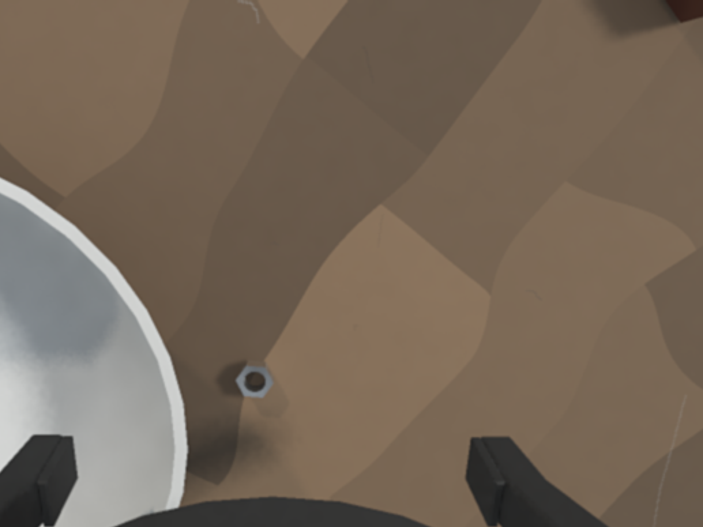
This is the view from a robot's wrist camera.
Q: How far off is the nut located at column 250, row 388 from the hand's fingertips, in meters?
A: 0.042 meters.
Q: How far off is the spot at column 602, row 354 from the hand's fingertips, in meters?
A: 0.108 meters.
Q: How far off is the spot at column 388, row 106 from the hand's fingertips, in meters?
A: 0.097 meters.
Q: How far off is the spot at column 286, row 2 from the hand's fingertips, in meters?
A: 0.115 meters.
